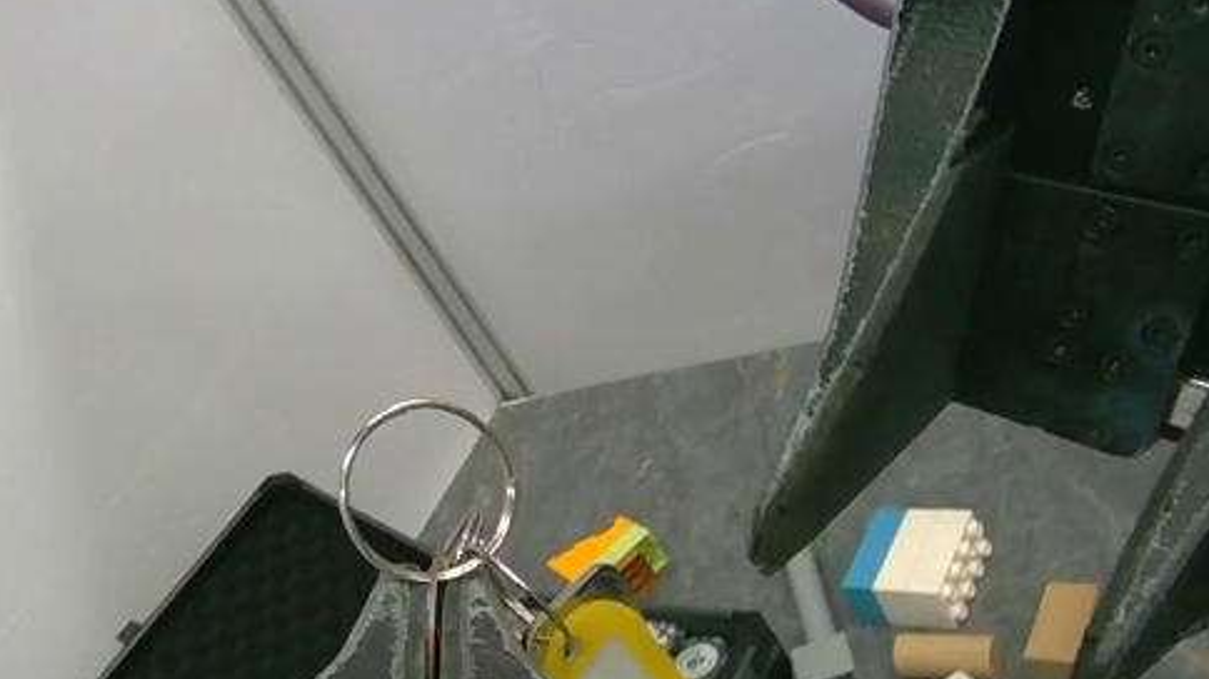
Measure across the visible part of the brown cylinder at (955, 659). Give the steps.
True size ≈ 5.2 cm
Edges: (895, 659), (1002, 659)
Size in pixels = 1002 - 895 = 107 px
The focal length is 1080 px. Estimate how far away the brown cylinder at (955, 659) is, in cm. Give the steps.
Depth = focal length · true size / size in pixels = 1080 · 5.2 / 107 = 52.5 cm
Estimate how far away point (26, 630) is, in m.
0.751
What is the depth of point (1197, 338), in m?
0.189
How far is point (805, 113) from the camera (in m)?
0.793
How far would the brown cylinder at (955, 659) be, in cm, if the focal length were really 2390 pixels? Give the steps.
Depth = focal length · true size / size in pixels = 2390 · 5.2 / 107 = 116.1 cm
